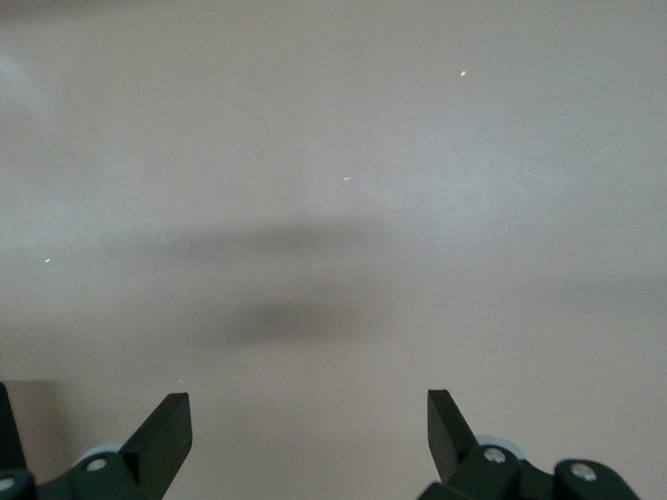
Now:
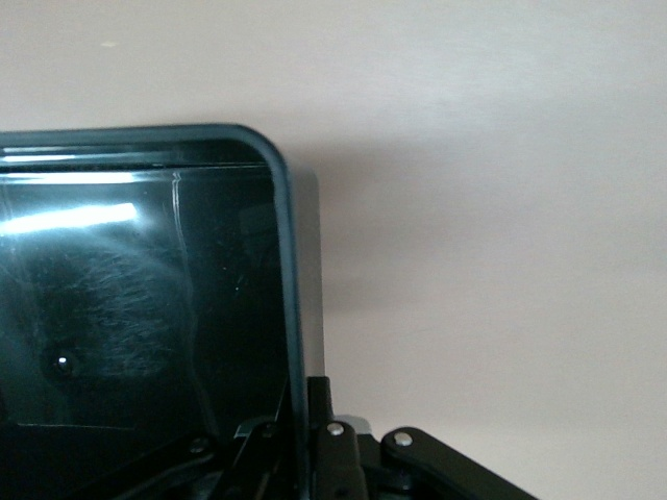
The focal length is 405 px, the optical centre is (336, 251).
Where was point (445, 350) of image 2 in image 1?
[573, 433]
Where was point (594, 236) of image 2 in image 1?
out of view
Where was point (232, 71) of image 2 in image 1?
[435, 207]
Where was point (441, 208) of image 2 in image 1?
[579, 320]
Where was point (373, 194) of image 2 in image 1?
[528, 304]
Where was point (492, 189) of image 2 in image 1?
[619, 309]
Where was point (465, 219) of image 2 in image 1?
[596, 329]
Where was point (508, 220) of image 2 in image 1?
[629, 333]
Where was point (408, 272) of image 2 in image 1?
[548, 366]
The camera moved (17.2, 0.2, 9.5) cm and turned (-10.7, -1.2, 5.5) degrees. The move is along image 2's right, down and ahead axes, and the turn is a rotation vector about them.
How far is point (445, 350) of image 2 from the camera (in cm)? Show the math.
Same point in image 1: (573, 433)
Lens distortion: small
Without the rotation = (573, 433) rotated by (10.7, 1.2, -5.5) degrees = (583, 328)
Disparity in x = 583 − 445 = 138 px
Pixels from centre = 583 − 336 = 247 px
Depth = (focal length × move right − pixels from centre × move ahead) / disparity = (405 × 17.2 − 247 × 9.5) / 138 = (6966 − 2346.5) / 138 = 4619.5 / 138 = 33.5 cm
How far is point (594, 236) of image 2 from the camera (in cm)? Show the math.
Same point in image 1: out of view, so can't triangulate
Estimated depth ≈ 29.2 cm
